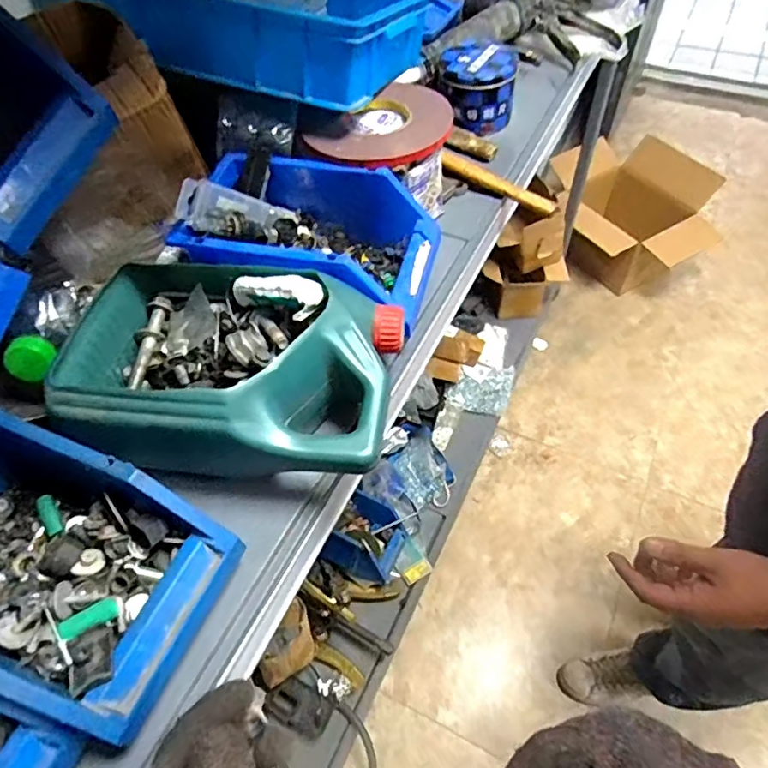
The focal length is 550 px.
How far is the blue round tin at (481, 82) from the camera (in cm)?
81.1
